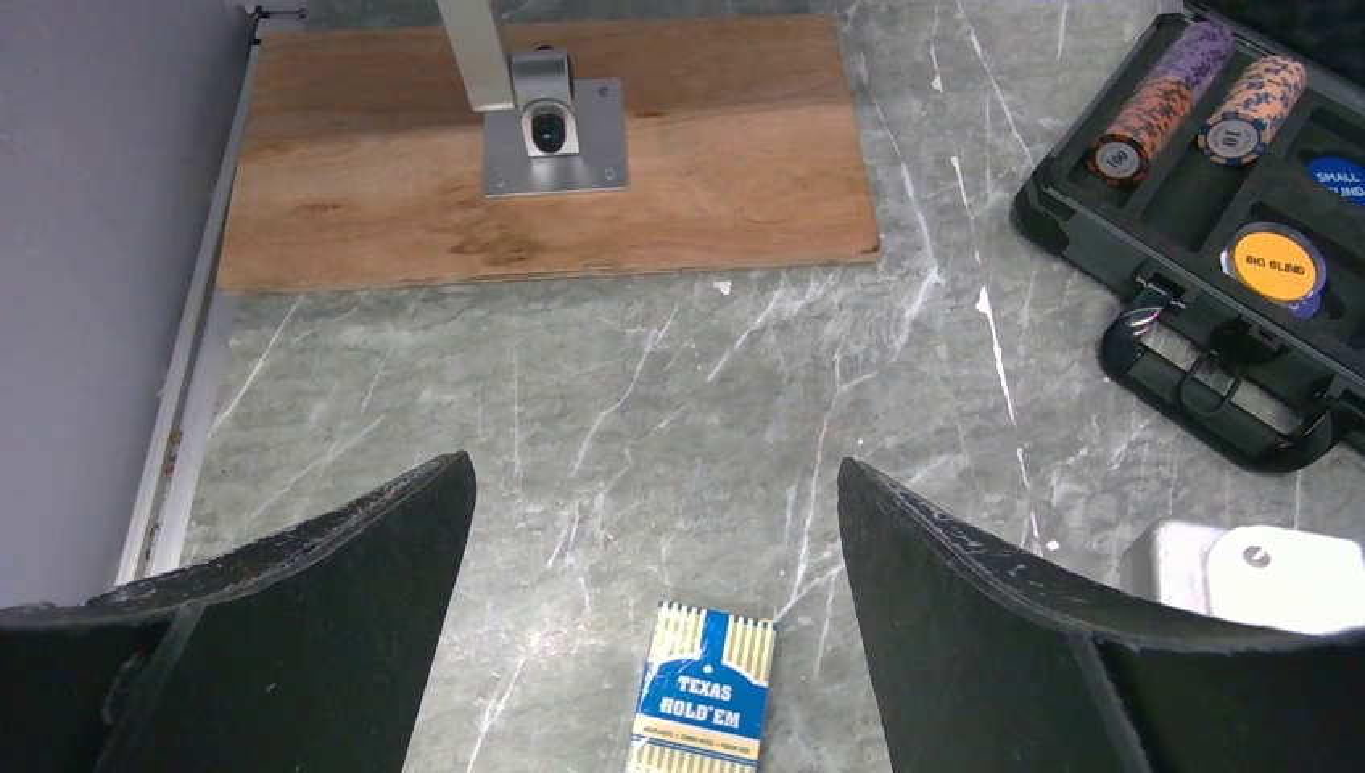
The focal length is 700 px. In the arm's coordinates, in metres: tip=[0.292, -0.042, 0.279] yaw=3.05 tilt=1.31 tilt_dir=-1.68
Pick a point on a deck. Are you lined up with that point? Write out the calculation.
Deck: pixel (704, 685)
Going straight down, the gripper lands at: (647, 614)
Offset right in the image ~ 0.030 m
Offset up in the image ~ -0.037 m
Image right, in the arm's axes = (cos(yaw), sin(yaw)) = (cos(3.05), sin(3.05)) = (-0.996, 0.091)
Image up, in the arm's axes = (-sin(yaw), cos(yaw)) = (-0.091, -0.996)
Move = offset right * image right + offset up * image up = 0.030 * (-0.996, 0.091) + (-0.037) * (-0.091, -0.996) = (-0.027, 0.040) m
Goal = tip + move = (0.292, -0.042) + (-0.027, 0.040) = (0.265, -0.002) m
Distance to move = sqrt((-0.027)**2 + 0.040**2) = 0.048 m
Lined up (within 0.02 m)? 0.048 >= 0.02, so no
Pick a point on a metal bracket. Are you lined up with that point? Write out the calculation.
Metal bracket: pixel (548, 129)
Going straight down, the gripper lands at: (647, 614)
Offset right in the image ~ -0.073 m
Offset up in the image ~ 0.289 m
Image right, in the arm's axes = (cos(yaw), sin(yaw)) = (cos(3.05), sin(3.05)) = (-0.996, 0.091)
Image up, in the arm's axes = (-sin(yaw), cos(yaw)) = (-0.091, -0.996)
Move = offset right * image right + offset up * image up = -0.073 * (-0.996, 0.091) + 0.289 * (-0.091, -0.996) = (0.046, -0.294) m
Goal = tip + move = (0.292, -0.042) + (0.046, -0.294) = (0.338, -0.336) m
Distance to move = sqrt(0.046**2 + (-0.294)**2) = 0.298 m
Lined up (within 0.02 m)? 0.298 >= 0.02, so no
